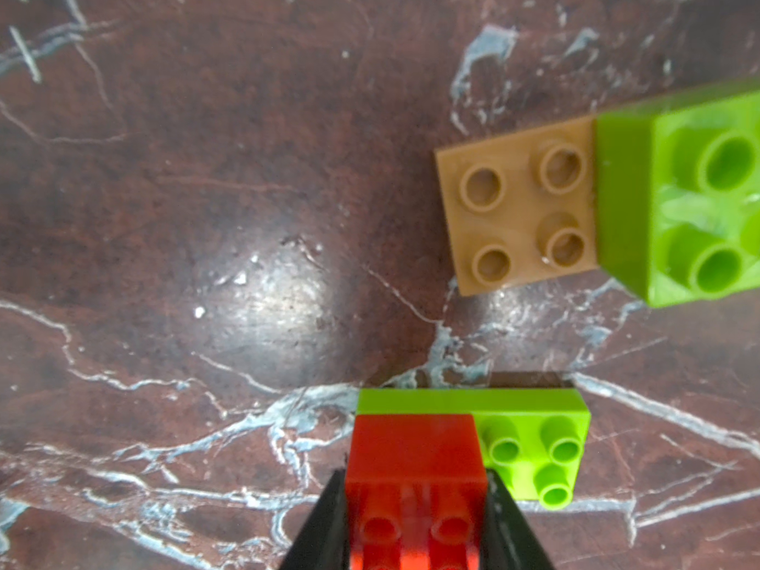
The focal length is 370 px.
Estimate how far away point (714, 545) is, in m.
0.137
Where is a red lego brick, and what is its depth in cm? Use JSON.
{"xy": [416, 479], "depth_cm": 8.1}
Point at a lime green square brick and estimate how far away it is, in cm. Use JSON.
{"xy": [533, 424], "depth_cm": 9.9}
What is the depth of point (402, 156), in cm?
8.5
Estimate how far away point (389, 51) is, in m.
0.078
